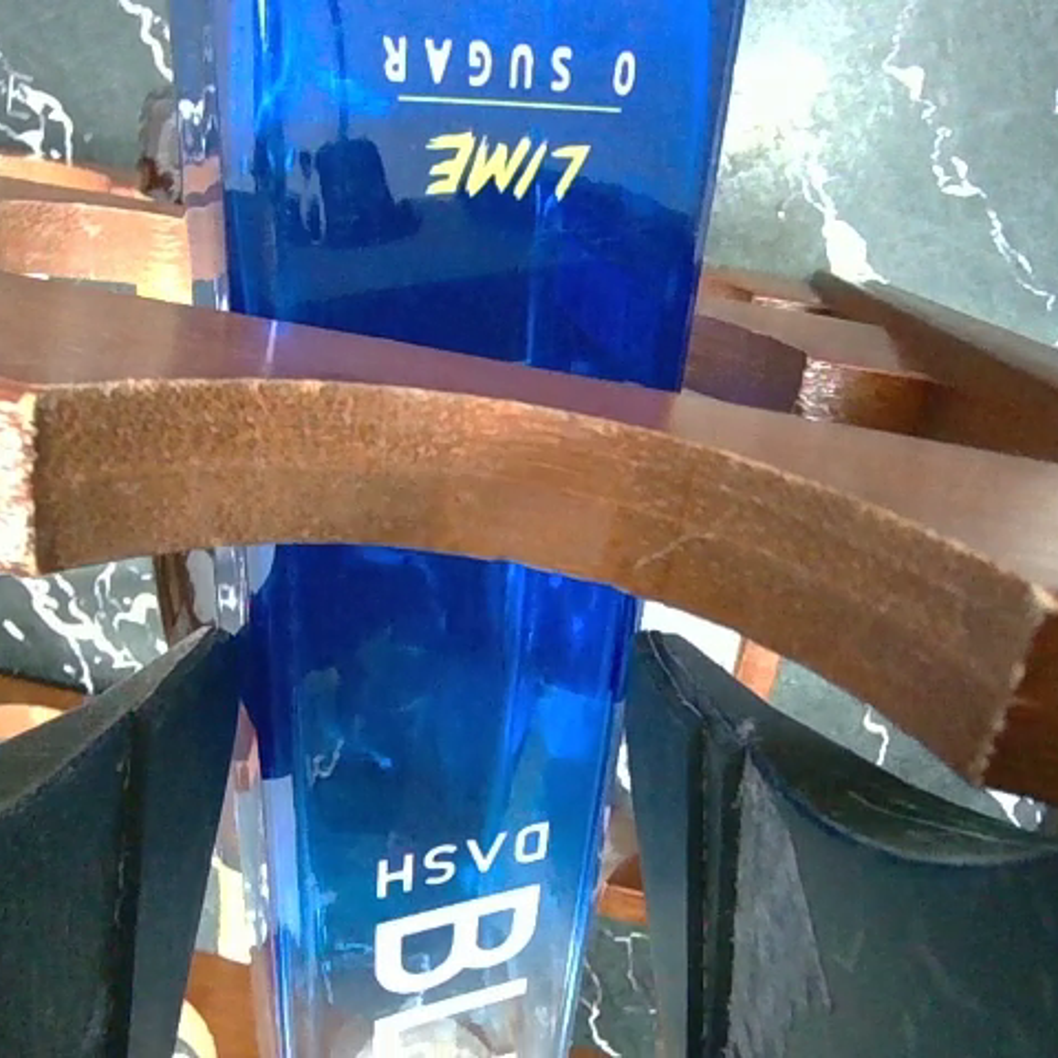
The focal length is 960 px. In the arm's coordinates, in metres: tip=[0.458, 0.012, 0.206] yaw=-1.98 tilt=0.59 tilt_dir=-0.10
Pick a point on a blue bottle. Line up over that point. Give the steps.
Blue bottle: pixel (450, 153)
Where the gripper would land: (438, 651)
Offset right in the image: about 0.009 m
Offset up in the image: about 0.070 m
Image right, in the arm's axes = (cos(yaw), sin(yaw)) = (cos(-1.98), sin(-1.98)) = (-0.398, -0.917)
Image up, in the arm's axes = (-sin(yaw), cos(yaw)) = (0.917, -0.398)
Move = offset right * image right + offset up * image up = 0.009 * (-0.398, -0.917) + 0.070 * (0.917, -0.398) = (0.061, -0.036) m
Goal = tip + move = (0.458, 0.012) + (0.061, -0.036) = (0.519, -0.024) m
Length of the move = sqrt(0.061^2 + (-0.036)^2) = 0.071 m
Lined up to begin with (within 0.02 m)? 0.071 >= 0.02, so no
